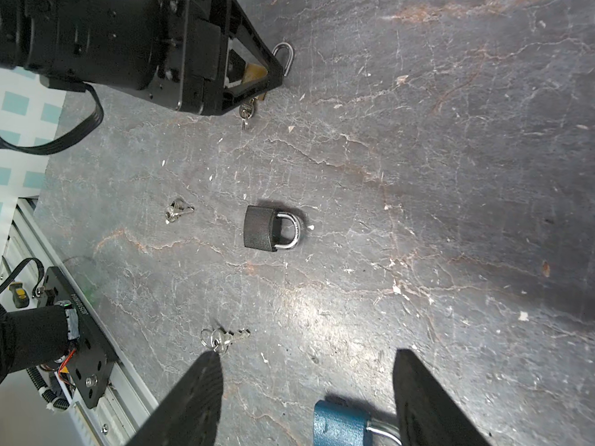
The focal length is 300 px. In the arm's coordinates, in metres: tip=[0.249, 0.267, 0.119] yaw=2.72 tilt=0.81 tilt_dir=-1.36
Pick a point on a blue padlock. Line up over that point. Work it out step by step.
Blue padlock: pixel (343, 427)
Going straight down, the gripper lands at: (397, 313)
Offset right in the image ≈ -0.033 m
Offset up in the image ≈ -0.064 m
Image right, in the arm's axes = (cos(yaw), sin(yaw)) = (cos(2.72), sin(2.72)) = (-0.912, 0.409)
Image up, in the arm's axes = (-sin(yaw), cos(yaw)) = (-0.409, -0.912)
Move = offset right · image right + offset up · image up = -0.033 · (-0.912, 0.409) + (-0.064) · (-0.409, -0.912) = (0.056, 0.045) m
Goal = tip + move = (0.249, 0.267) + (0.056, 0.045) = (0.305, 0.312) m
Distance to move = √(0.056² + 0.045²) = 0.072 m
Lined up already (within 0.02 m)? 0.072 ≥ 0.02, so no
